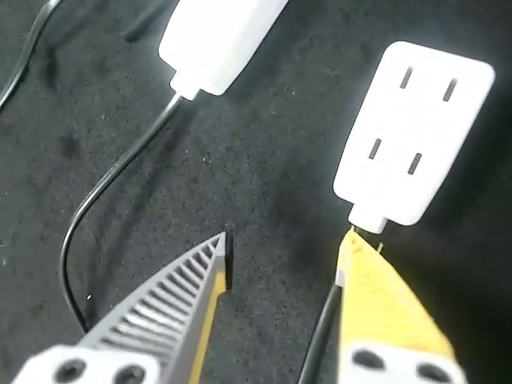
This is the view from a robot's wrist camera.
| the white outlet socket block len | 57 millimetres |
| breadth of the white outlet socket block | 30 millimetres |
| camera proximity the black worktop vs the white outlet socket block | the white outlet socket block |
